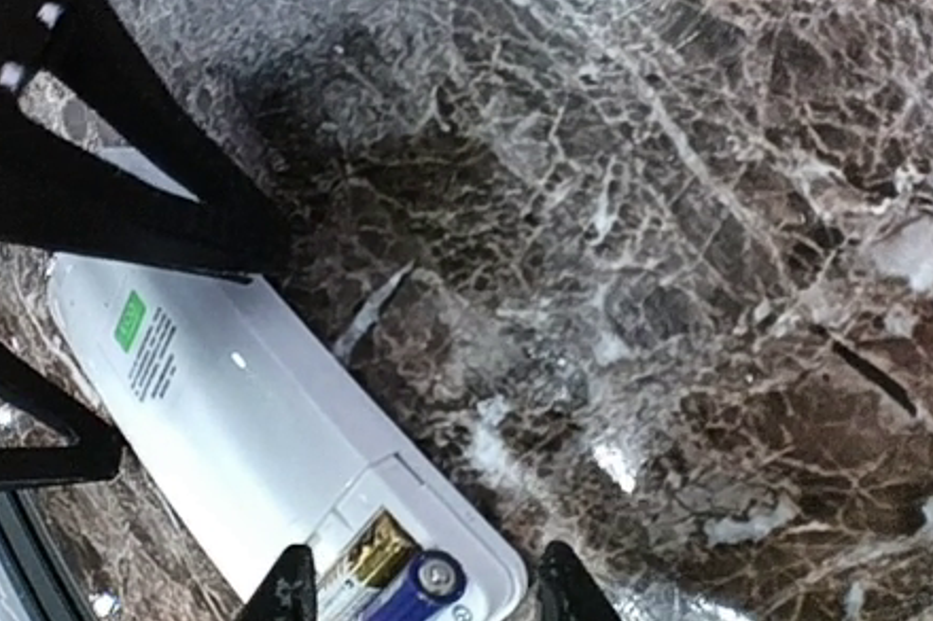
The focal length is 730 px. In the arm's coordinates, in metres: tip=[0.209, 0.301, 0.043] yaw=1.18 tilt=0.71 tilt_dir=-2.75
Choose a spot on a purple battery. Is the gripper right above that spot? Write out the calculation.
Purple battery: at (431, 581)
Where the gripper would land: (525, 502)
Error right in the picture ≈ -0.013 m
Error up in the picture ≈ -0.014 m
Picture right, in the arm's axes = (cos(yaw), sin(yaw)) = (cos(1.18), sin(1.18)) = (0.381, 0.925)
Picture up, in the arm's axes = (-sin(yaw), cos(yaw)) = (-0.925, 0.381)
Move = error right · picture right + error up · picture up = -0.013 · (0.381, 0.925) + (-0.014) · (-0.925, 0.381) = (0.008, -0.017) m
Goal = tip + move = (0.209, 0.301) + (0.008, -0.017) = (0.217, 0.284) m
Distance to move = √(0.008² + (-0.017)²) = 0.019 m
Lined up (within 0.02 m)? 0.019 < 0.02, so yes
